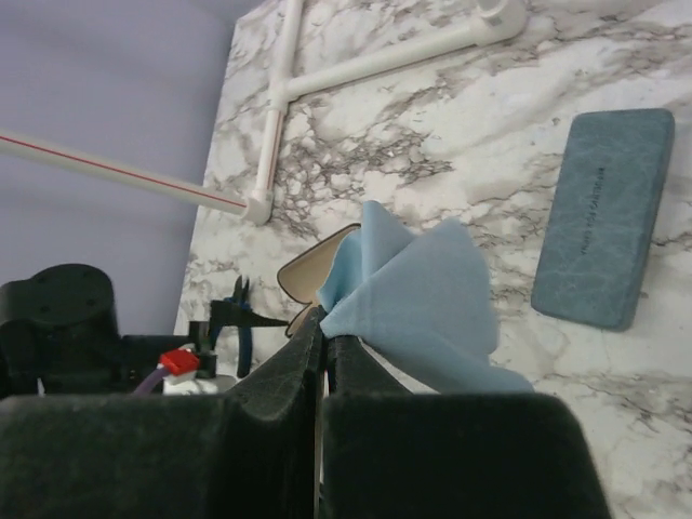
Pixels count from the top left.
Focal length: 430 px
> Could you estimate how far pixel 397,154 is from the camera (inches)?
roughly 20 in
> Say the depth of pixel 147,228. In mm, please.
roughly 804 mm
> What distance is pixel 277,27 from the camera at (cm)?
roughly 72 cm
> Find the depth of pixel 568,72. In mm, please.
roughly 373 mm
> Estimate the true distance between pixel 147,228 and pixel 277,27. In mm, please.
roughly 435 mm
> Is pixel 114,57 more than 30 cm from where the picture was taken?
yes
